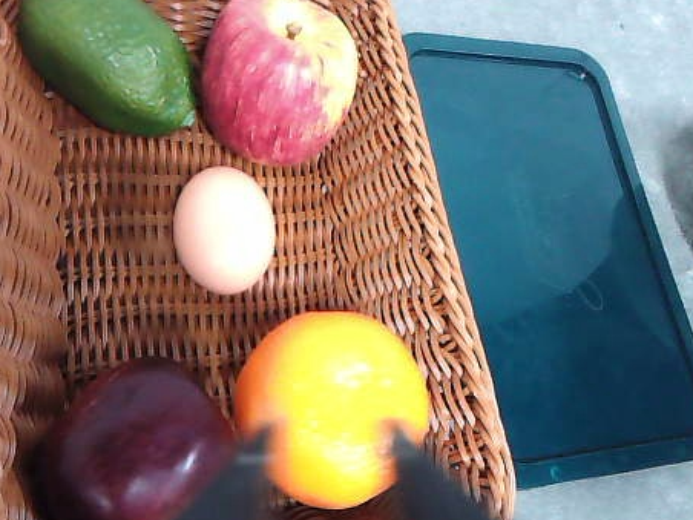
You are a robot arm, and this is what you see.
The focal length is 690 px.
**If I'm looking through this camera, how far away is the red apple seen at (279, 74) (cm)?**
29.5 cm

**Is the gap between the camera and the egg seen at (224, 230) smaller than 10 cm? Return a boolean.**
False

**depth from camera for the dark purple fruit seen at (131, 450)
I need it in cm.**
22.5 cm

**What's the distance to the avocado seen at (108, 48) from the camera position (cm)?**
29.0 cm

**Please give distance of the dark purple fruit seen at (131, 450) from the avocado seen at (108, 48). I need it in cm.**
16.5 cm

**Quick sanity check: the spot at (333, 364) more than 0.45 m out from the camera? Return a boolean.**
False

